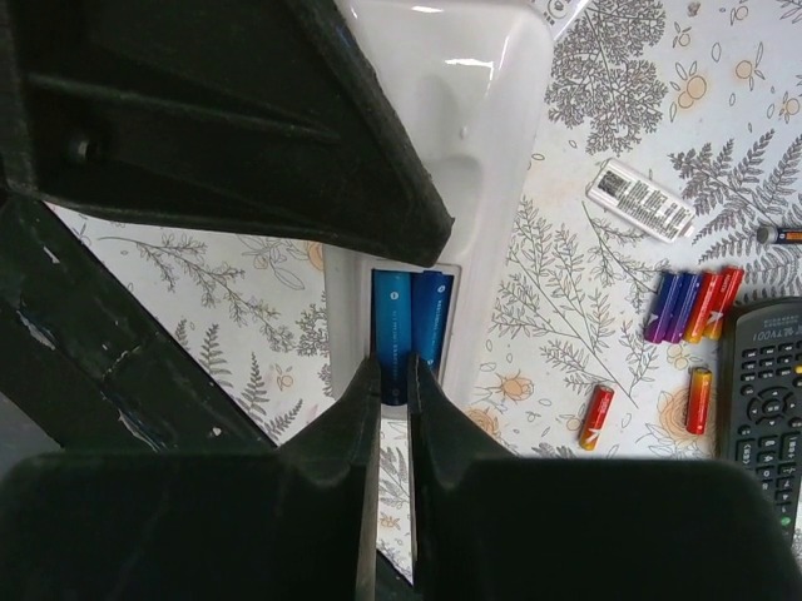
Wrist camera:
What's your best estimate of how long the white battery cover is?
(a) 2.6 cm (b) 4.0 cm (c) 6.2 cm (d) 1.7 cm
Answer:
c
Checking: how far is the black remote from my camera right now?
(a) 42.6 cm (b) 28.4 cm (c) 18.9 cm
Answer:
b
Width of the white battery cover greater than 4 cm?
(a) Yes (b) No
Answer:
b
